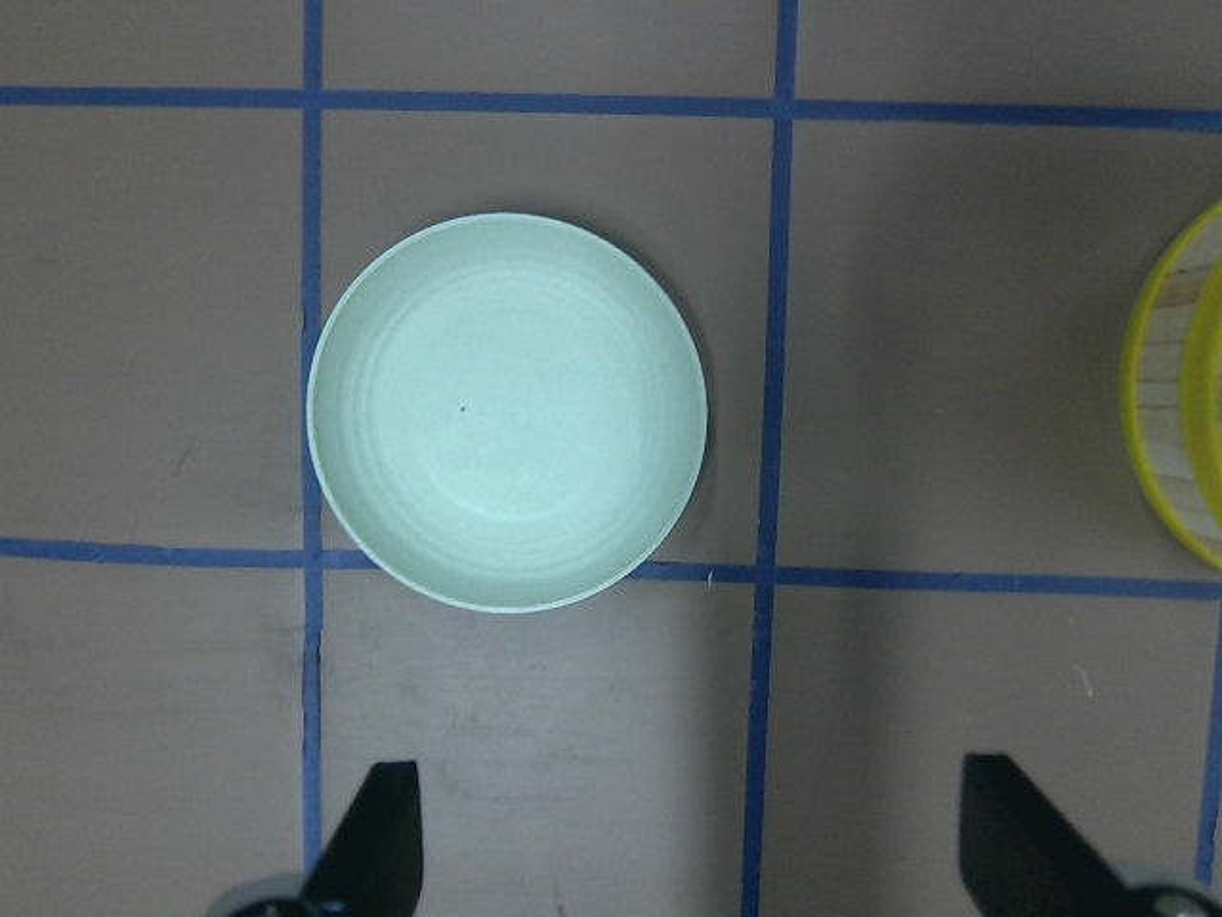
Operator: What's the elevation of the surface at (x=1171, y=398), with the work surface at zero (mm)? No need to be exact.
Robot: 45 mm
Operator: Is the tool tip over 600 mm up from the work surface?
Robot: no
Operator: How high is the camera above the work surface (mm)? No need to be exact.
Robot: 462 mm
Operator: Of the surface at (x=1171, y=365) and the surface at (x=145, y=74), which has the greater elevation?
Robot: the surface at (x=1171, y=365)
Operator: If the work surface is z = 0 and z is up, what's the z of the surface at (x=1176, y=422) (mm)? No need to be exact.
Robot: 47 mm
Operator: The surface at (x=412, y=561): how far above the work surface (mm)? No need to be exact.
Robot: 16 mm
